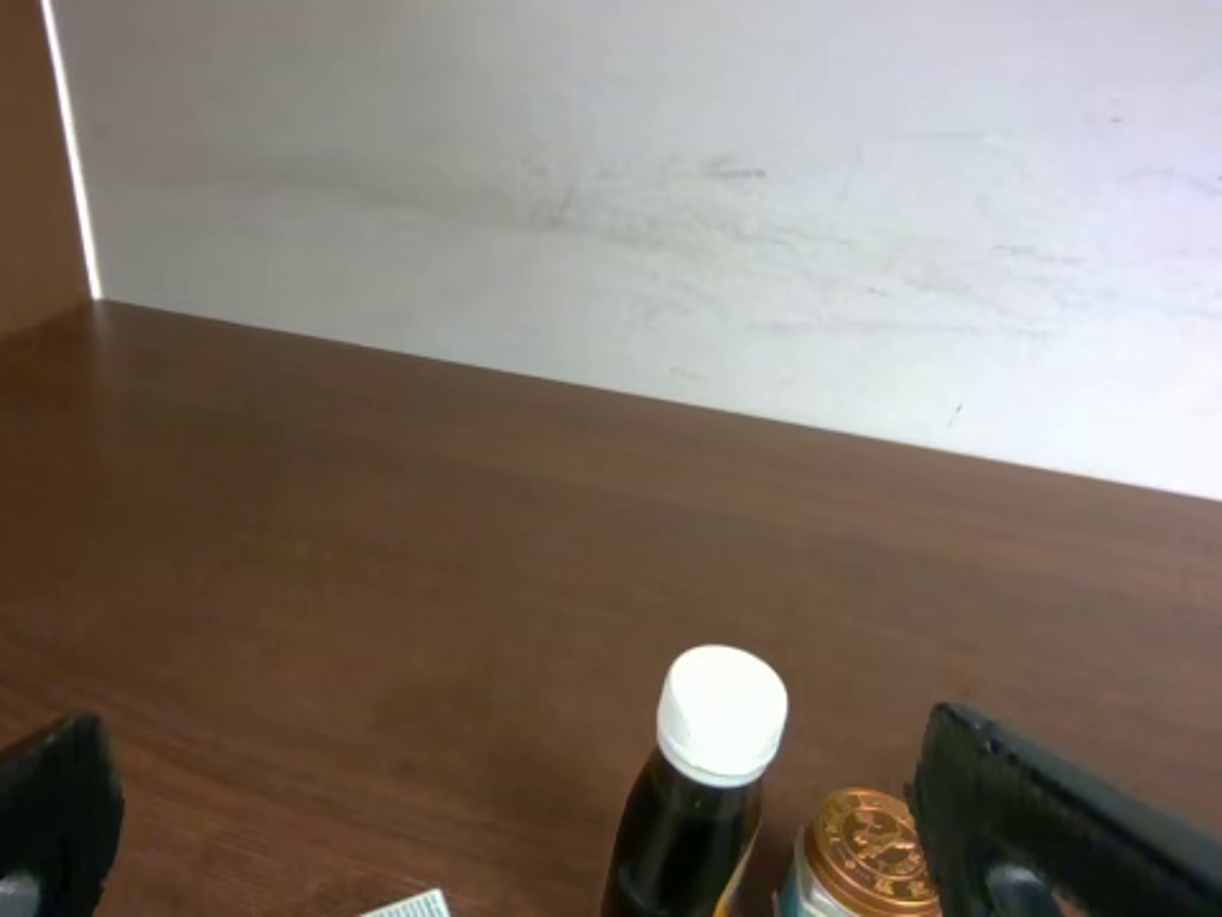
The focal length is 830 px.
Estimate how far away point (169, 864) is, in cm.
26.7
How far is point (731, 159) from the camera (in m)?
0.544
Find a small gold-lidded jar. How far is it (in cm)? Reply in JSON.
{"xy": [859, 877], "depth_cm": 22.7}
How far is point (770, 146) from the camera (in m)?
0.535
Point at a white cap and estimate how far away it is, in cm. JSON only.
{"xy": [721, 709], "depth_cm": 20.0}
